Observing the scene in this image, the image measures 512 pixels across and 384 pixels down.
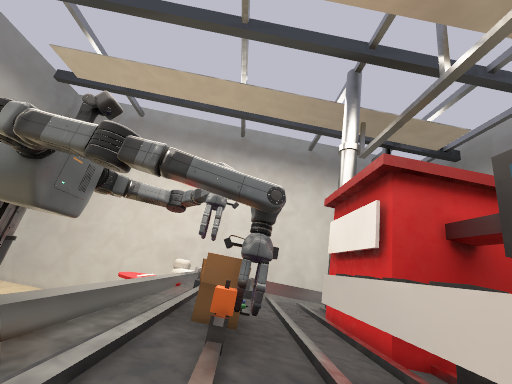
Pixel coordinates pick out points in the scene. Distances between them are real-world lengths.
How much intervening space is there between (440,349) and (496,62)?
411.5cm

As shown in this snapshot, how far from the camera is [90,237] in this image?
457.8 cm

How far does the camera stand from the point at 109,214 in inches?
186.52

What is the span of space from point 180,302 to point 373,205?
74.1 cm

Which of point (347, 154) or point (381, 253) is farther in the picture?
point (347, 154)

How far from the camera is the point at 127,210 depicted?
478.6 centimetres

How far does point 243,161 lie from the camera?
208.35 inches

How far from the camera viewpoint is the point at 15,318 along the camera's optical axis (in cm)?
38.4

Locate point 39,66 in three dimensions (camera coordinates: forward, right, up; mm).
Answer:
(4518, -4248, 2463)

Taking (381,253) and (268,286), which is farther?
(268,286)

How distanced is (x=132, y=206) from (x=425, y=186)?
16.865ft

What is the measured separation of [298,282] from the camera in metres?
4.571

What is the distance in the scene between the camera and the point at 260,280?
0.542m

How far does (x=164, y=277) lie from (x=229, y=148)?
4474 mm

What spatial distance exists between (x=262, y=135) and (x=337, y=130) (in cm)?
178.9

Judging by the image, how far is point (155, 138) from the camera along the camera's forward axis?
17.476ft

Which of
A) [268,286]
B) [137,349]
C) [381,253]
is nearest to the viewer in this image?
[137,349]

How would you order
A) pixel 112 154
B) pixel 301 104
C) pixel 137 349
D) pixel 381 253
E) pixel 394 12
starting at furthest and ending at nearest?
1. pixel 301 104
2. pixel 394 12
3. pixel 381 253
4. pixel 112 154
5. pixel 137 349

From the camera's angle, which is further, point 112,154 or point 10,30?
point 10,30

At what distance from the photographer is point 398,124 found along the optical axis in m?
2.809

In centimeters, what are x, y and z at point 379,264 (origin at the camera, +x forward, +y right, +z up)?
(74.4, 39.9, -23.4)

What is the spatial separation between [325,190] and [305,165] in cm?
73.5

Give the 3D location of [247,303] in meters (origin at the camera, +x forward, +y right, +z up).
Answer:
(1.152, -0.043, -0.558)
